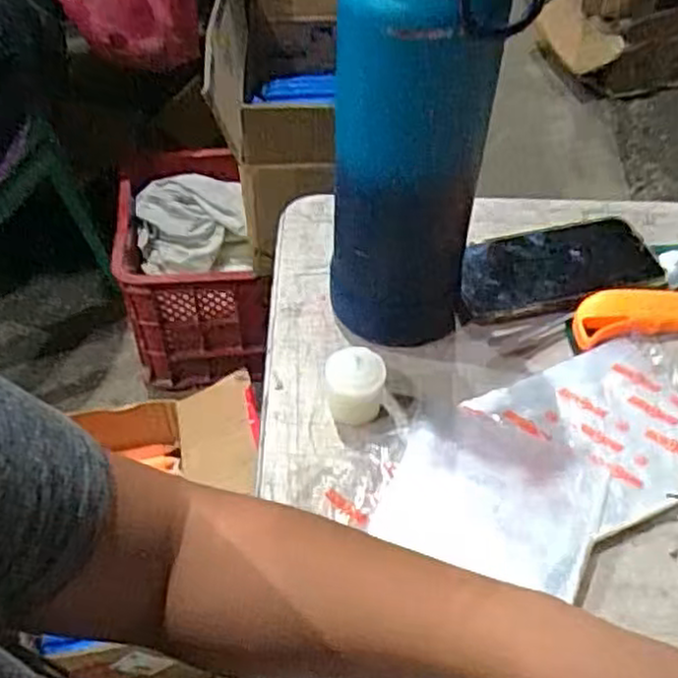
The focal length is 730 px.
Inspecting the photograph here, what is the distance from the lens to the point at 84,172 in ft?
4.268

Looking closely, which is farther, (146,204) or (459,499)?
(146,204)

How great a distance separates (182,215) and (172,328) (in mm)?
202

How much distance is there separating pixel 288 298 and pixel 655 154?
71.88 inches

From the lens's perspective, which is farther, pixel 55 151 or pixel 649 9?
pixel 649 9

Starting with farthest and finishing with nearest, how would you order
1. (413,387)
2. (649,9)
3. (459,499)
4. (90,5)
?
1. (649,9)
2. (90,5)
3. (413,387)
4. (459,499)

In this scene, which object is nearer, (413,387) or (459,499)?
(459,499)

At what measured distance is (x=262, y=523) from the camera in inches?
14.27

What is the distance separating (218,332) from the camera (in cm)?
128.4

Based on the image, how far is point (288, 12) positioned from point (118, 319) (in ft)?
2.217

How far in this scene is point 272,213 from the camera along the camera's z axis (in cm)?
109.6

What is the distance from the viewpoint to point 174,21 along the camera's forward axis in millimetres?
1247

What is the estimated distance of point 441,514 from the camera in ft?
1.386

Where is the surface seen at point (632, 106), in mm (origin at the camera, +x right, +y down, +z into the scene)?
(802, -635, 2044)

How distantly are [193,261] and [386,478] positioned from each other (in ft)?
3.023

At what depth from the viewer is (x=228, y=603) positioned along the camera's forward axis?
0.344 meters

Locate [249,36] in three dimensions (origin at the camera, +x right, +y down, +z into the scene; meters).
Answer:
(-0.161, -0.538, 1.319)

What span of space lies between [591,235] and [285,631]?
394mm

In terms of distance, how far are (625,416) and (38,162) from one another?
3.643 feet

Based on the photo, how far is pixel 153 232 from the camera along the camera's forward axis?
1297 mm

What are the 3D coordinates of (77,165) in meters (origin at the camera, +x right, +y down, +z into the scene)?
(-0.462, -0.304, 1.289)

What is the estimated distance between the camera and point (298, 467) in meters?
0.454

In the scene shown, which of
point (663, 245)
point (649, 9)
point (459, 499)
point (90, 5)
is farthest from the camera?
point (649, 9)
